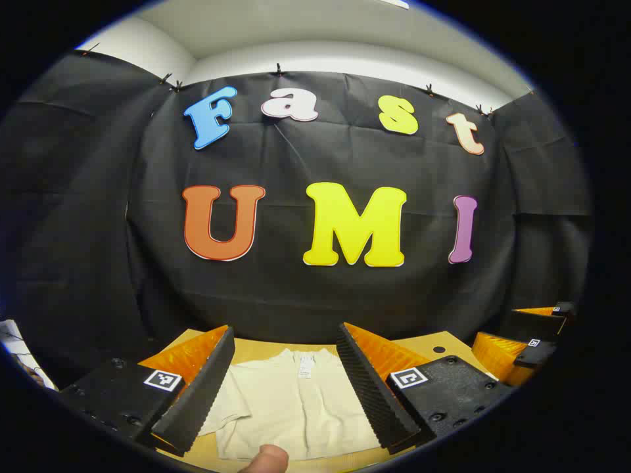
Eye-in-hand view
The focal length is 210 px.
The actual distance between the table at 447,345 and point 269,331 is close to 71 centimeters.
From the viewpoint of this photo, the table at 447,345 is 60 centimeters away.
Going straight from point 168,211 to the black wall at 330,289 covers 68 centimeters.
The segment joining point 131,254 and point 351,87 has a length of 125 centimeters.
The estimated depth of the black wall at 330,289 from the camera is 69 centimeters.
